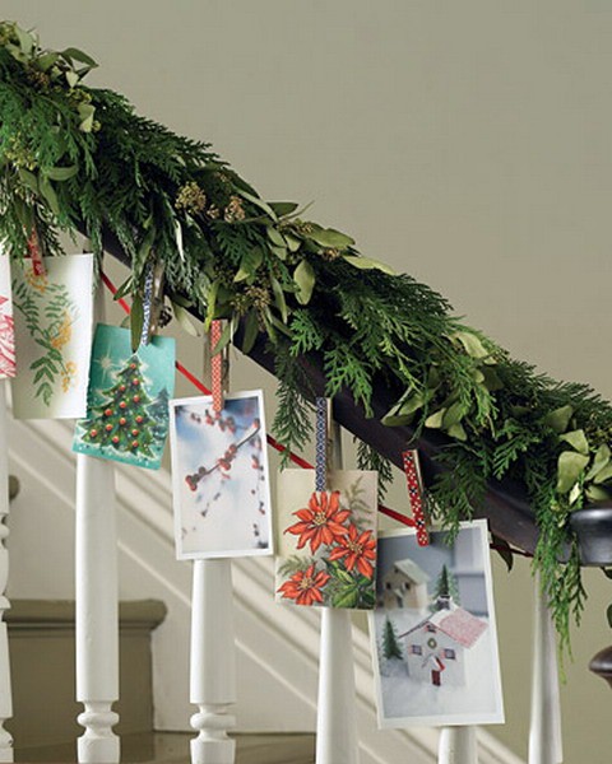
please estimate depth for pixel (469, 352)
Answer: about 1.92 metres
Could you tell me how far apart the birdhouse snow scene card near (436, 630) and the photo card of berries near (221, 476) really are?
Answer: about 0.25 metres
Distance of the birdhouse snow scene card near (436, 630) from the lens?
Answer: about 1.89 metres
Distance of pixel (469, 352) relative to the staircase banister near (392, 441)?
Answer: about 0.11 metres
